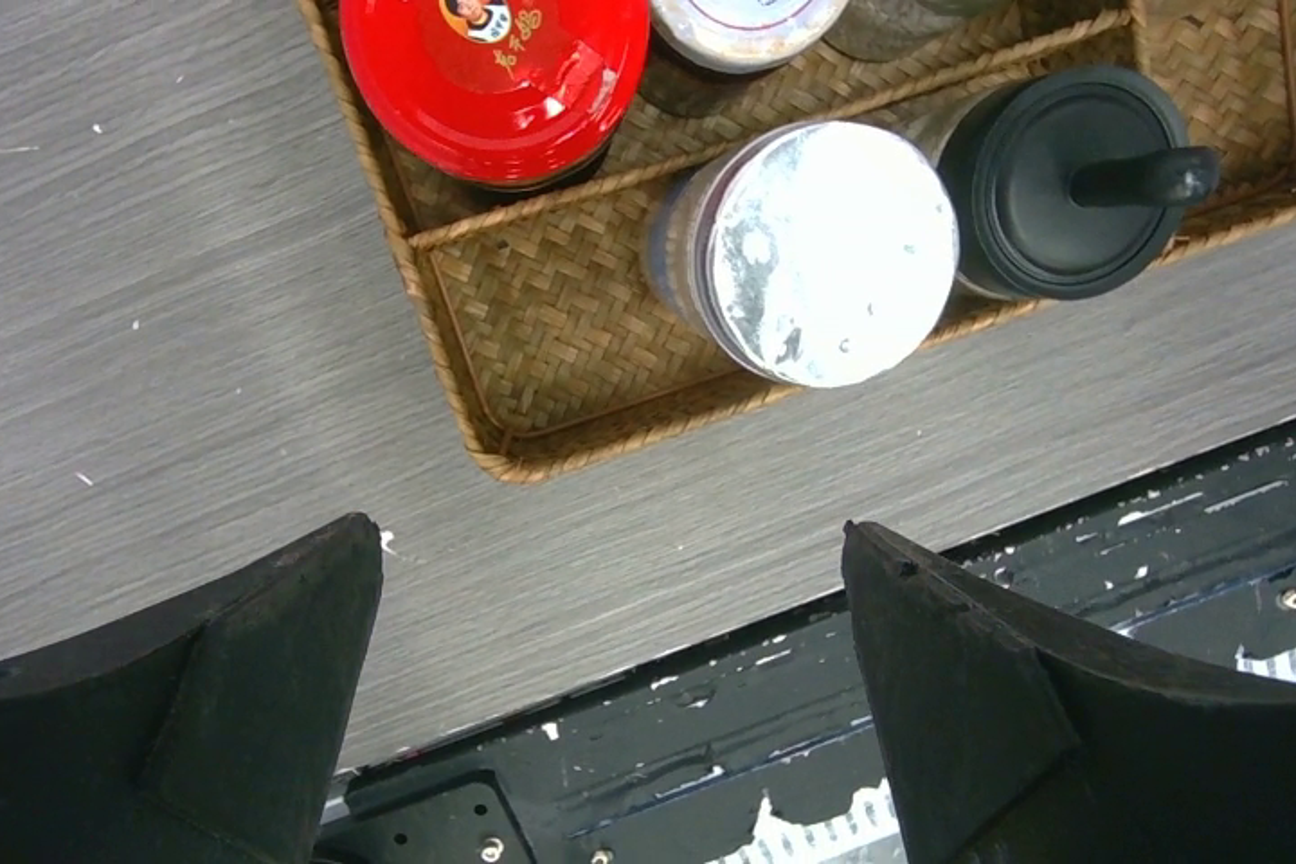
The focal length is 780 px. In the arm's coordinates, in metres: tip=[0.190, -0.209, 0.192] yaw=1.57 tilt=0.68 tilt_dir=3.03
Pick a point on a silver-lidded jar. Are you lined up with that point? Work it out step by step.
Silver-lidded jar: at (800, 247)
Going straight down, the gripper lands at: (579, 395)
Gap right in the image ≈ 0.043 m
Gap up in the image ≈ 0.053 m
Image right, in the arm's axes = (cos(yaw), sin(yaw)) = (cos(1.57), sin(1.57)) = (0.001, 1.000)
Image up, in the arm's axes = (-sin(yaw), cos(yaw)) = (-1.000, 0.001)
Move = gap right * image right + gap up * image up = 0.043 * (0.001, 1.000) + 0.053 * (-1.000, 0.001) = (-0.053, 0.043) m
New position = tip + move = (0.190, -0.209) + (-0.053, 0.043) = (0.137, -0.166) m
Distance to move = sqrt((-0.053)^2 + 0.043^2) = 0.068 m
Lined up (within 0.02 m)? 0.068 >= 0.02, so no
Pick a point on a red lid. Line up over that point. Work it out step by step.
Red lid: at (497, 80)
Going straight down, the gripper lands at: (579, 395)
Gap right in the image ≈ -0.021 m
Gap up in the image ≈ 0.089 m
Image right, in the arm's axes = (cos(yaw), sin(yaw)) = (cos(1.57), sin(1.57)) = (0.001, 1.000)
Image up, in the arm's axes = (-sin(yaw), cos(yaw)) = (-1.000, 0.001)
Move = gap right * image right + gap up * image up = -0.021 * (0.001, 1.000) + 0.089 * (-1.000, 0.001) = (-0.089, -0.021) m
New position = tip + move = (0.190, -0.209) + (-0.089, -0.021) = (0.101, -0.230) m
Distance to move = sqrt((-0.089)^2 + (-0.021)^2) = 0.091 m
Lined up to begin with (within 0.02 m)? 0.091 >= 0.02, so no
